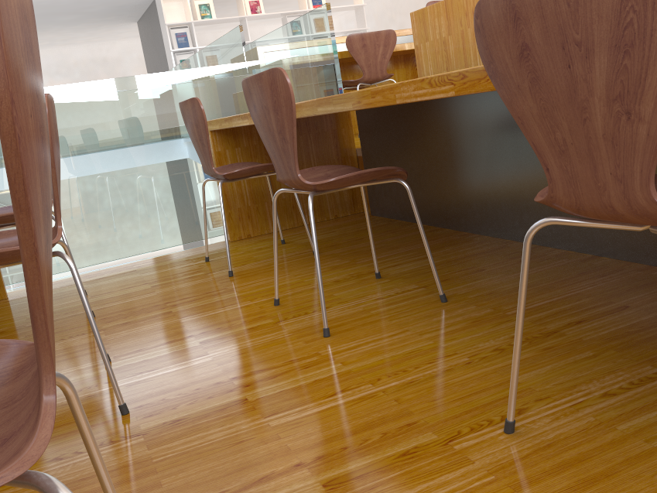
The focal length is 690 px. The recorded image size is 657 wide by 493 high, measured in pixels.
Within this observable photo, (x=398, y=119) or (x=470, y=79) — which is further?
(x=398, y=119)

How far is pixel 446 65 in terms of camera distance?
3064 millimetres

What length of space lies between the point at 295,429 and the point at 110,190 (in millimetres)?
2233

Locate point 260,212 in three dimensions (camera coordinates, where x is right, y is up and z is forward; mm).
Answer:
(-345, 173, 3489)

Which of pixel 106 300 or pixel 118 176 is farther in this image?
pixel 118 176

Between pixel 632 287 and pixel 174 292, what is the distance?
158 cm

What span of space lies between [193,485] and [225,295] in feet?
4.18

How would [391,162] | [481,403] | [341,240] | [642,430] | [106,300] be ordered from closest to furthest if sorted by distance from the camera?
[642,430] < [481,403] < [106,300] < [341,240] < [391,162]

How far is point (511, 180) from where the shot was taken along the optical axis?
2.43 m

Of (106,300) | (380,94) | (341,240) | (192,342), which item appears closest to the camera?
(380,94)

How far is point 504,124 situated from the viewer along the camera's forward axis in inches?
94.5

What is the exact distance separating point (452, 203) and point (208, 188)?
1265mm

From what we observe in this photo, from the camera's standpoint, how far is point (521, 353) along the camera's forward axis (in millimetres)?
1467

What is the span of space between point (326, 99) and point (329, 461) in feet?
3.67

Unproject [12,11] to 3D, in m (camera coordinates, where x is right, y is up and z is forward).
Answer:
(-0.17, 0.13, 0.38)

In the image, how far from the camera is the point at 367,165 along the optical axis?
3.49 metres

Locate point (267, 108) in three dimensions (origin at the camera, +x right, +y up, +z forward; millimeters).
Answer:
(-161, 364, 1817)

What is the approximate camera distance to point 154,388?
1.61m

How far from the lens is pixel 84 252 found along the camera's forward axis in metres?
3.19

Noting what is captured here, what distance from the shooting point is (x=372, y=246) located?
7.33 feet

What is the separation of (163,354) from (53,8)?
8.23 m

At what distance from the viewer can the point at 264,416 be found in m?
1.37
